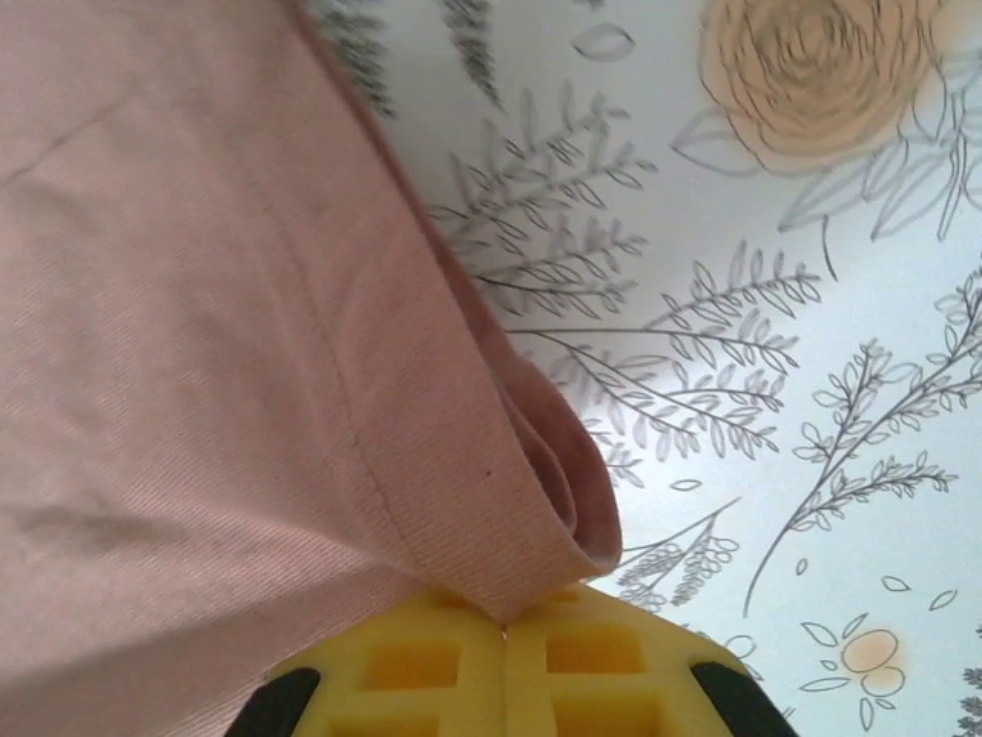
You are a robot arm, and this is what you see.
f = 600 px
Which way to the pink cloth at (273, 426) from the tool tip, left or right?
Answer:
Left!
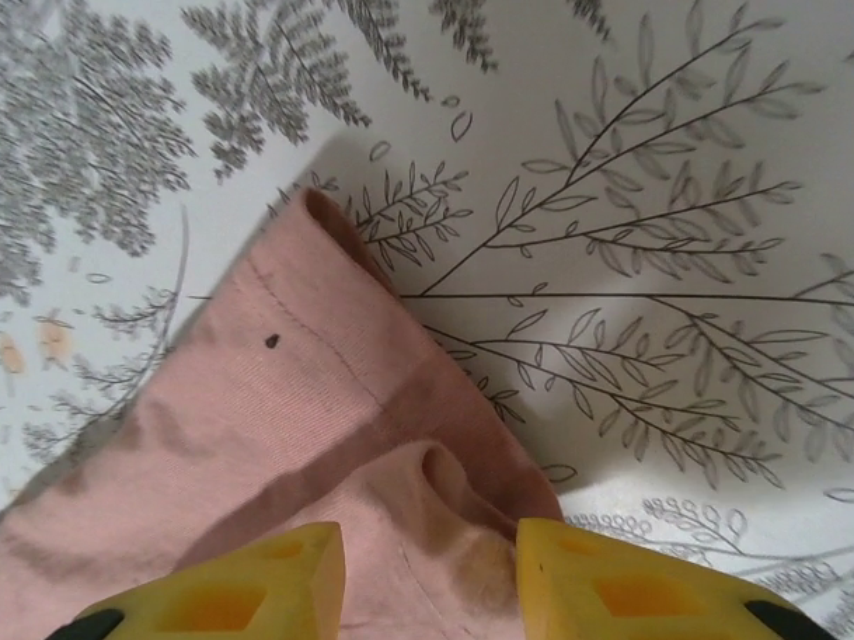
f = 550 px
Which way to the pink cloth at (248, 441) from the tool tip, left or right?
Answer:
Left!
